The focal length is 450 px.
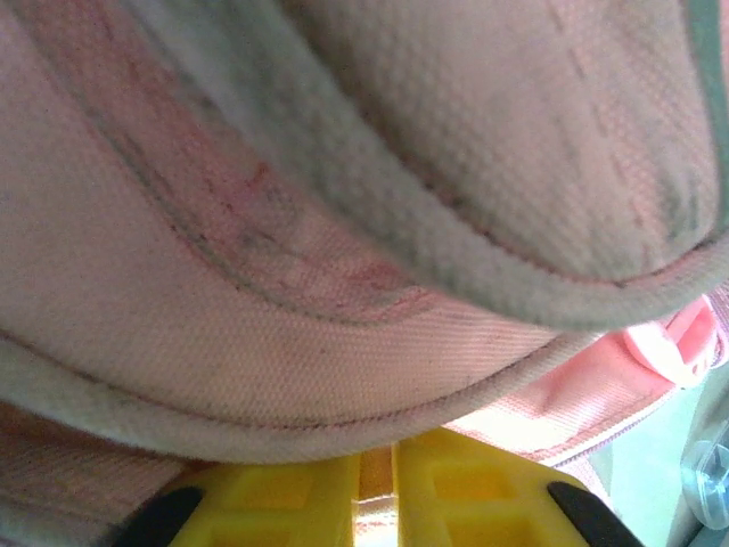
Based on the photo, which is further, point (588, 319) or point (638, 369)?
point (638, 369)

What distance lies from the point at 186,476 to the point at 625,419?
107 mm

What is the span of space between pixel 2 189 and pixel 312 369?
0.043 meters

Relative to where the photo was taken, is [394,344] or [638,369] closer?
[394,344]

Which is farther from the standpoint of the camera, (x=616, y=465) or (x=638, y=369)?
(x=616, y=465)

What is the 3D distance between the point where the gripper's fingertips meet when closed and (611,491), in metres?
0.164

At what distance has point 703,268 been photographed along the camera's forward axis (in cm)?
7.2

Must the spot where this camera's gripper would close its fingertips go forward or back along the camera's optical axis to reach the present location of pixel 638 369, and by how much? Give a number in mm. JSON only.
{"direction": "forward", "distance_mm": 26}

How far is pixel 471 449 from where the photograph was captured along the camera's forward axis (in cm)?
7.4

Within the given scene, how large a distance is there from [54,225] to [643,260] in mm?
82

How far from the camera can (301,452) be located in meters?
0.063

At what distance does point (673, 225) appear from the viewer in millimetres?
70

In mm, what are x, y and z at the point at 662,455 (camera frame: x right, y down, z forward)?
(151, 92, 225)

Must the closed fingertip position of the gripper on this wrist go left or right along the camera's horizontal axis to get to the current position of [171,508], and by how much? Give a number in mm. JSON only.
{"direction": "left", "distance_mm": 27}

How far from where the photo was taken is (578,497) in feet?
0.197

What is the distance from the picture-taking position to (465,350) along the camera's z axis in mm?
70

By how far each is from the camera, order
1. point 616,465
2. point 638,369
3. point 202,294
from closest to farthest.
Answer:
point 202,294 → point 638,369 → point 616,465

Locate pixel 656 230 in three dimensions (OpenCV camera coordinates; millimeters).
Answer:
(45, -7, 69)

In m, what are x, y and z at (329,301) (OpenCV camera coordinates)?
(-0.005, 0.004, 0.061)

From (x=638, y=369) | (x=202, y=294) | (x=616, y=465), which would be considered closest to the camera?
(x=202, y=294)

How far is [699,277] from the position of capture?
2.84 inches

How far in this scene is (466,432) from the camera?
3.68 inches

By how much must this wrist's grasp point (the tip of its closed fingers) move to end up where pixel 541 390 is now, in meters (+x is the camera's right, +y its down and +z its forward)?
(0.039, -0.008, 0.009)

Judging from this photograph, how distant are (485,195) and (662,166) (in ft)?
0.105

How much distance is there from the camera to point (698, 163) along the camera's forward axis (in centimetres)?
6.9

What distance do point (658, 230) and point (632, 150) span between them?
0.54 inches
